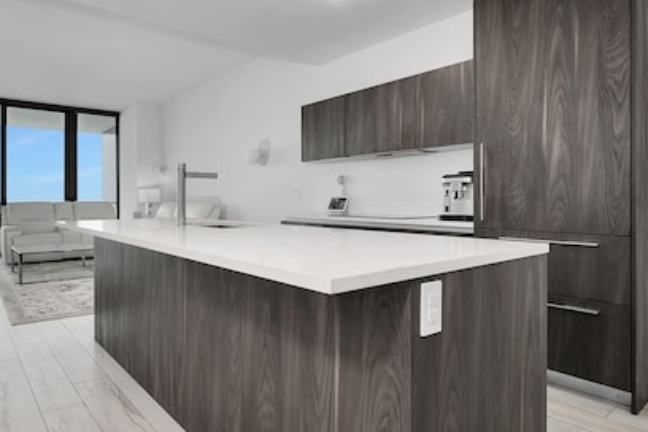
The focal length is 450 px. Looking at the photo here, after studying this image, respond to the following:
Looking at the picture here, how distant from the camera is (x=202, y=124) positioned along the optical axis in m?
6.86

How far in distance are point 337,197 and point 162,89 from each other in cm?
394

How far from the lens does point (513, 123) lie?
265 centimetres

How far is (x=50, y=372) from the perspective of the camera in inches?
95.5

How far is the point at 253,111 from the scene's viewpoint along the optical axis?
5808 millimetres

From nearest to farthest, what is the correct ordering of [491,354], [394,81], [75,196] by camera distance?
[491,354] < [394,81] < [75,196]

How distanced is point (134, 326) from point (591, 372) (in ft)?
7.75

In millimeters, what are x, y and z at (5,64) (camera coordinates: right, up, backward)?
(-3919, 1864, -5218)

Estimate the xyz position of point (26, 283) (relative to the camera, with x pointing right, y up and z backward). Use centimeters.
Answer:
(-344, -78, -489)

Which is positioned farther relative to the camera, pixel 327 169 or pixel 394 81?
pixel 327 169

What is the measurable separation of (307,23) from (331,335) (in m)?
3.11

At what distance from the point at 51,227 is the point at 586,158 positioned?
22.7ft

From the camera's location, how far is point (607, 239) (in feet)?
7.69

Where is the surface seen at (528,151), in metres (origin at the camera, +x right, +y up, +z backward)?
(1.08, 0.35, -2.59)

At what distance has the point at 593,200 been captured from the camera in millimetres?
2373

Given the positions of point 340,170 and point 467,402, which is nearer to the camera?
point 467,402

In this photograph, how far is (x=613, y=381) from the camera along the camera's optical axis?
92.2 inches

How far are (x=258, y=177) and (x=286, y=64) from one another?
1402 mm

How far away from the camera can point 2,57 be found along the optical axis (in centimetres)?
498

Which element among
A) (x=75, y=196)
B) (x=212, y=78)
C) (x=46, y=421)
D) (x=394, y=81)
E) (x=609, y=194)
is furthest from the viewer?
(x=75, y=196)

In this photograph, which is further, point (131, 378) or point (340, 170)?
point (340, 170)

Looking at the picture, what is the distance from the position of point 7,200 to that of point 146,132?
260cm

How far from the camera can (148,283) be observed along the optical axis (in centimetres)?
218
